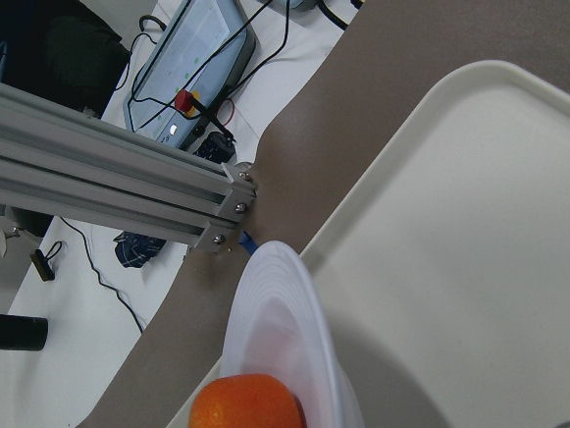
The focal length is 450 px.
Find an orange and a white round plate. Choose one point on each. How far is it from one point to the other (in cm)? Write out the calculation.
Orange: pixel (246, 423), depth: about 17.7 cm
White round plate: pixel (307, 335), depth: about 18.0 cm
Difference in the image plane: about 4.1 cm
Depth difference = 18.0 - 17.7 = 0.3 cm
Total distance = sqrt(difference in the image plane^2 + depth difference^2) = sqrt(4.1^2 + 0.3^2) = 4.1 cm
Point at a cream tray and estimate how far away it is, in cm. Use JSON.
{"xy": [474, 246], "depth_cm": 22.2}
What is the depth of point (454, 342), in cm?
21.9
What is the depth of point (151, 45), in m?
0.880
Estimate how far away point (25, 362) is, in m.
1.032
